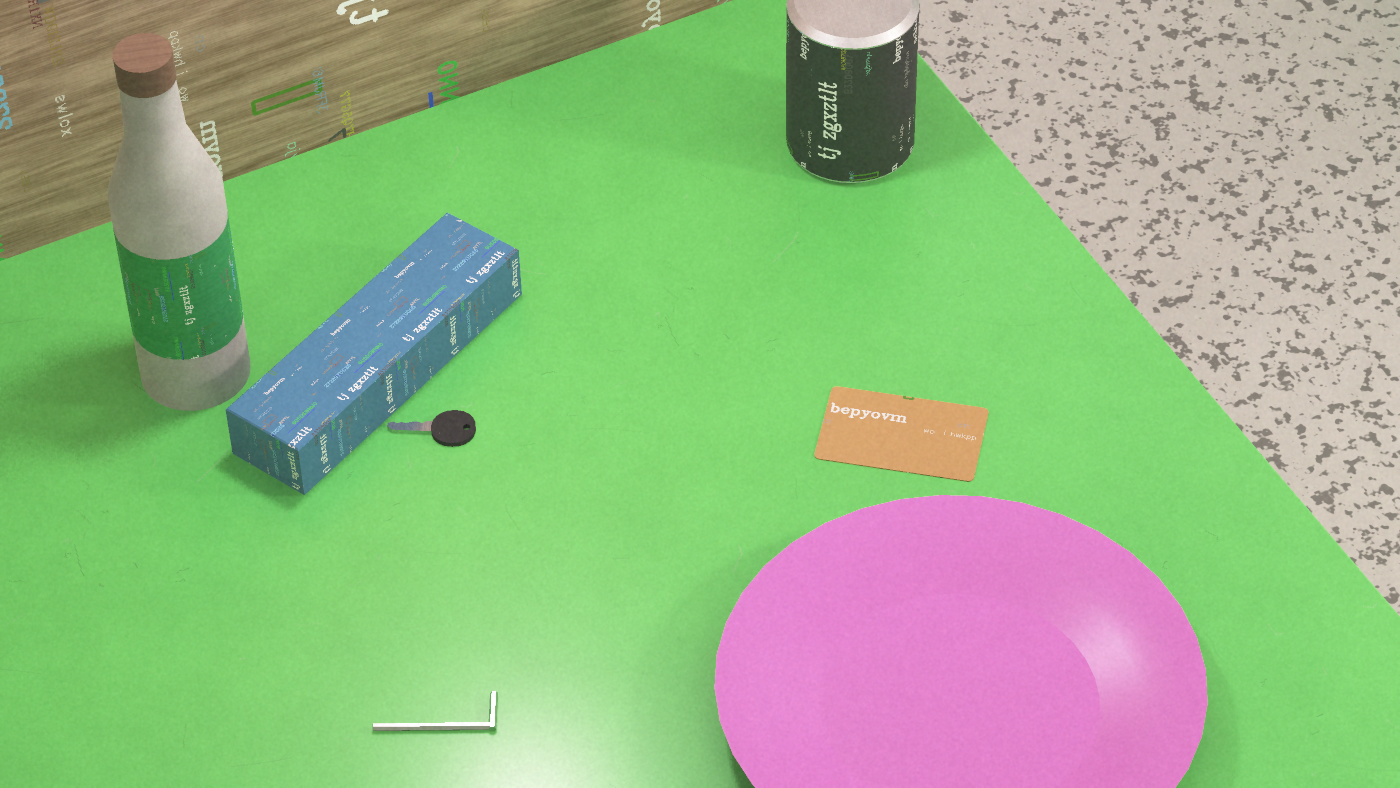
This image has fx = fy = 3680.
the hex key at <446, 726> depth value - 1.84 metres
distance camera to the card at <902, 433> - 1.97 metres
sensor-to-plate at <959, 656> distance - 1.86 metres
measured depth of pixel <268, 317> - 2.04 metres
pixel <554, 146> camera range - 2.13 metres
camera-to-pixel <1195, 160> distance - 3.23 metres
